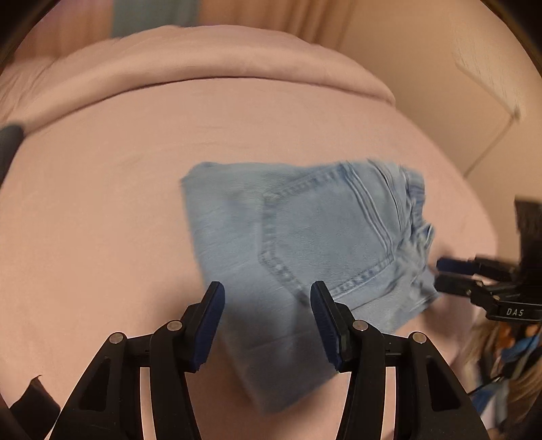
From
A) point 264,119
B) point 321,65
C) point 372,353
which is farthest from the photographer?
point 321,65

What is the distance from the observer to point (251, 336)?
136mm

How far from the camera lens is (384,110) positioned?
0.546m

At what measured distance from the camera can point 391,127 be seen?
0.464 meters

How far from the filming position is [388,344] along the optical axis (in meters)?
0.065

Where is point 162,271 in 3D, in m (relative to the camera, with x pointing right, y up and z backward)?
(-0.090, -0.034, -0.158)

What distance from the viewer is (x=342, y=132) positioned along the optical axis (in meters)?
0.357

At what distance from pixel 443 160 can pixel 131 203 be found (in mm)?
776

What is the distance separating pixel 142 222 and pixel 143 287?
0.065 m

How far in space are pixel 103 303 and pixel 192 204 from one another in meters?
0.125

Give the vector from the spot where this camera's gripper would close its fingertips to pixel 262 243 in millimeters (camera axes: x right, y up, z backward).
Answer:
(-6, 24, -38)

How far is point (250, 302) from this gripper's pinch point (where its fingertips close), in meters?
0.028

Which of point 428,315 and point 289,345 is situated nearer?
point 289,345

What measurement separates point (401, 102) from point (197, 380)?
4.179 feet

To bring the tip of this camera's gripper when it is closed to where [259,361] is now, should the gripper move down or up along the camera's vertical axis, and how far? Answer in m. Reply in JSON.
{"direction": "down", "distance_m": 0.056}

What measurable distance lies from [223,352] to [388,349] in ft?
0.384

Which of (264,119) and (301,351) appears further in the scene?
(264,119)

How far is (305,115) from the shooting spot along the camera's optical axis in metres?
0.362

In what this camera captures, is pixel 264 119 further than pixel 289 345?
Yes

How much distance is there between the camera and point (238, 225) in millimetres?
178

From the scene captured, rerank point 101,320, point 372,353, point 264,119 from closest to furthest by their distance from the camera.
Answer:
1. point 372,353
2. point 101,320
3. point 264,119

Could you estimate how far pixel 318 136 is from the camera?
32.5 centimetres

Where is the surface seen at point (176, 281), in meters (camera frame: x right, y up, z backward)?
(-0.076, -0.042, -0.157)

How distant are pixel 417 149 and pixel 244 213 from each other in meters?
0.536

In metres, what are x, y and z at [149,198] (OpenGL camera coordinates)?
(-0.126, 0.034, -0.194)

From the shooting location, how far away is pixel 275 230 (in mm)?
174

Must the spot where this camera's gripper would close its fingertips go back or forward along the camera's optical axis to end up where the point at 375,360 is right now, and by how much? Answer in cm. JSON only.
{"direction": "back", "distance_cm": 7.7}
